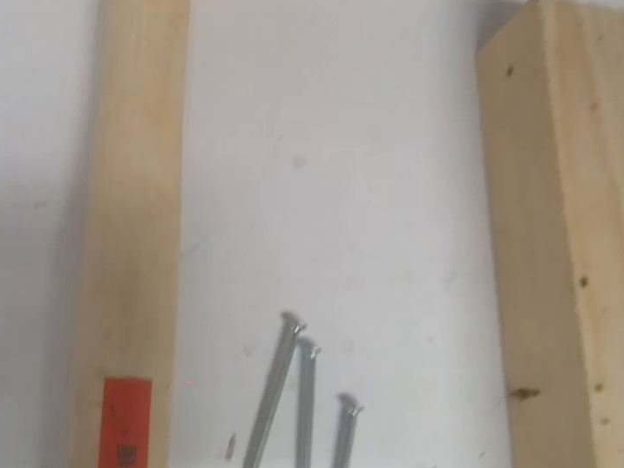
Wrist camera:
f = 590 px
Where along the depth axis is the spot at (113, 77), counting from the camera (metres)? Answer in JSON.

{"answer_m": 0.206}

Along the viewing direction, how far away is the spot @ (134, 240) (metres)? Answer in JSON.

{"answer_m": 0.189}

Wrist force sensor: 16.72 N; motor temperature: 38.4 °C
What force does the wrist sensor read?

The wrist force sensor reads 16.72 N.

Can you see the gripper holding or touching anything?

No, the gripper can't be seen holding or touching anything in this view.

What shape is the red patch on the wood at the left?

The part of the red patch in view is rectangular.

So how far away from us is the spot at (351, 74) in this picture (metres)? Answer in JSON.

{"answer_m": 0.263}

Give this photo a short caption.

Metal nails between two pieces of wood

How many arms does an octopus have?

An octopus has eight arms.

